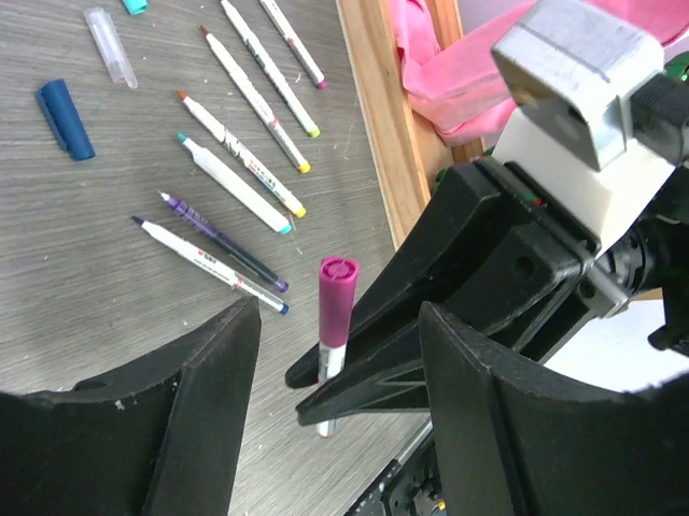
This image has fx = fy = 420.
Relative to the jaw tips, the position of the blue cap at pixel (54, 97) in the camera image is higher.
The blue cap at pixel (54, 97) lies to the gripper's left.
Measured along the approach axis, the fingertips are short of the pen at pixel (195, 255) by 9.5 centimeters.
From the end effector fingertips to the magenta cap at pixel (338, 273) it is 2.6 centimeters.
